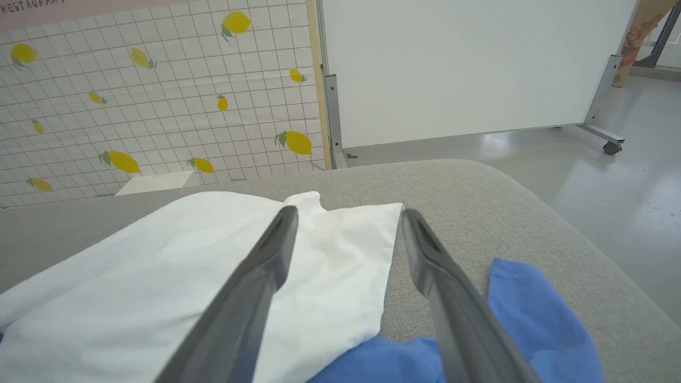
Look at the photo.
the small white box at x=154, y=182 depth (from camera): 860 mm.
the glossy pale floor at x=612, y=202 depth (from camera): 779 mm.
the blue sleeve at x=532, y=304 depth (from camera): 208 mm.
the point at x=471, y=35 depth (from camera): 889 mm.
